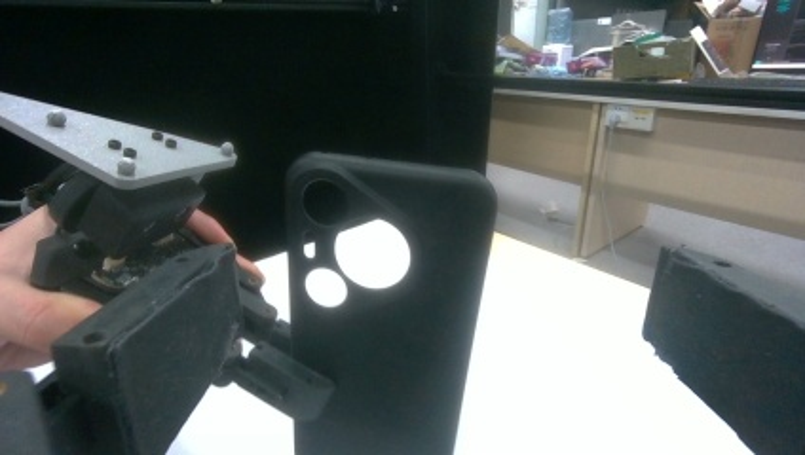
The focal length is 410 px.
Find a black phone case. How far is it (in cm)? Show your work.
Pixel: (386, 344)
Opposite edges: (291, 304), (477, 304)
Span in pixels = 477 - 291 = 186 px
Physical span: about 7.5 cm
Depth = focal length * physical span / span in pixels = 410 * 7.5 / 186 = 16.5 cm
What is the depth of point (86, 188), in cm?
15.5
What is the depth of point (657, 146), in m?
1.45
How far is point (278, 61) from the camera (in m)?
1.21
